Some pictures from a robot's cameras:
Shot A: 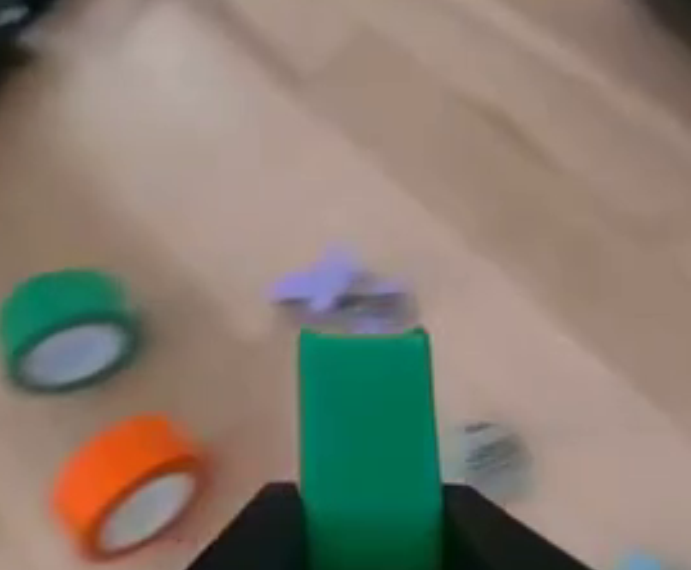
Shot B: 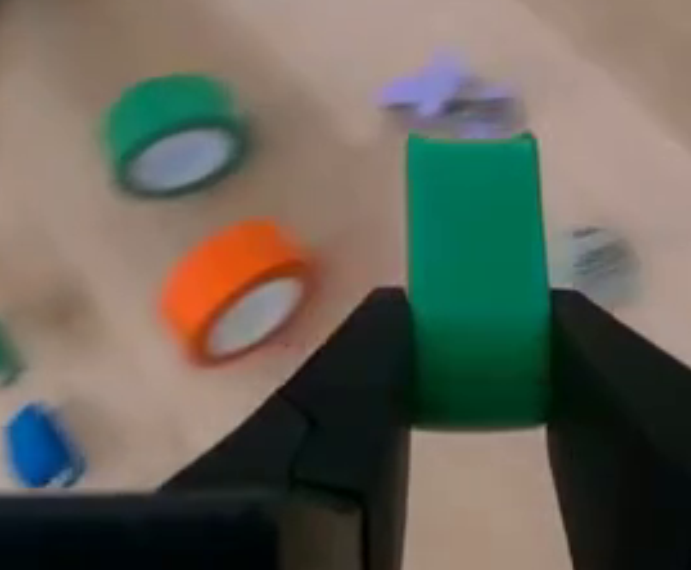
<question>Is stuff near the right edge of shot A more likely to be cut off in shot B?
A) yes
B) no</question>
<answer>A</answer>
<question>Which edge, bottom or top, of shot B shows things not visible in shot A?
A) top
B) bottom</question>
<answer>B</answer>
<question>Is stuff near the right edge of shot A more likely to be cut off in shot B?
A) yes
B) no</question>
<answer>A</answer>
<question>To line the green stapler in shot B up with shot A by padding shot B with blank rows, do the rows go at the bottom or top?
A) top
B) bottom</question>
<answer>A</answer>
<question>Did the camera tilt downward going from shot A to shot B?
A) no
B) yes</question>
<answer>B</answer>
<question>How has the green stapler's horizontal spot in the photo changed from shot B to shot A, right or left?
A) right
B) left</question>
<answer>B</answer>
